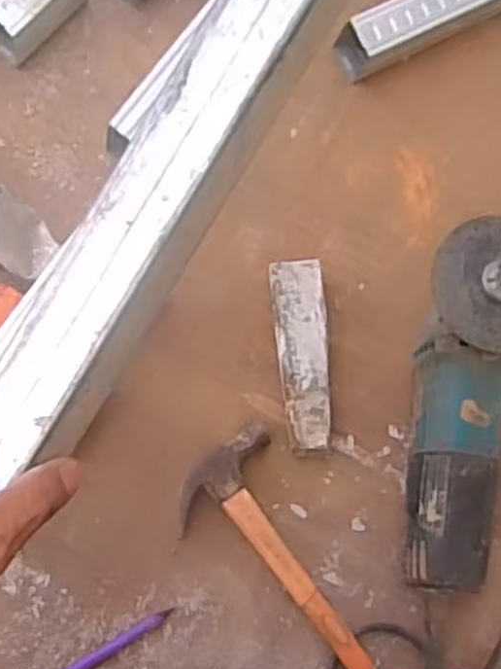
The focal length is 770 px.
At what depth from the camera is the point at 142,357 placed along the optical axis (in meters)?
0.60

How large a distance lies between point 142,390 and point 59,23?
31.4cm

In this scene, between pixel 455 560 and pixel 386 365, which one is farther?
pixel 386 365

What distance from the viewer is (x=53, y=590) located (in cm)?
54.2

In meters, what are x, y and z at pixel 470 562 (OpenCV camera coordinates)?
(0.158, 0.165, 0.558)

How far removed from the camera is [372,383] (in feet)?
2.16

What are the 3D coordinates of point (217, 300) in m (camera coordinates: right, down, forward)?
(-0.028, -0.023, 0.636)

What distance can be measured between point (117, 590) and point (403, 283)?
0.34 meters

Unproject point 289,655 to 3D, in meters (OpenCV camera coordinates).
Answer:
(0.033, 0.248, 0.570)

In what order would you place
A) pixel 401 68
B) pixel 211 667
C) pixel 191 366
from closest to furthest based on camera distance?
pixel 211 667 < pixel 191 366 < pixel 401 68

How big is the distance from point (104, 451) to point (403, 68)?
1.375 feet

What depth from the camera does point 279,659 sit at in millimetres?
568

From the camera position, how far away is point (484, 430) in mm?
589

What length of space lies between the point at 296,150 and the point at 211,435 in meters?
0.25

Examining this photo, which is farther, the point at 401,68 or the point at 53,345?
the point at 401,68

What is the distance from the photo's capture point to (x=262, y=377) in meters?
0.63

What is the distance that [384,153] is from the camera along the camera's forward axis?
718 millimetres

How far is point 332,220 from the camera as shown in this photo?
68.5 cm

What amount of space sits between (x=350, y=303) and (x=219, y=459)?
181 millimetres

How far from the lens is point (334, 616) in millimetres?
566

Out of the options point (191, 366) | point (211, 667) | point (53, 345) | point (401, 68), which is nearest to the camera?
point (53, 345)

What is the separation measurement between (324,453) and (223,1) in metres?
0.36

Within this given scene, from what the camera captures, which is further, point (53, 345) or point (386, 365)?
point (386, 365)
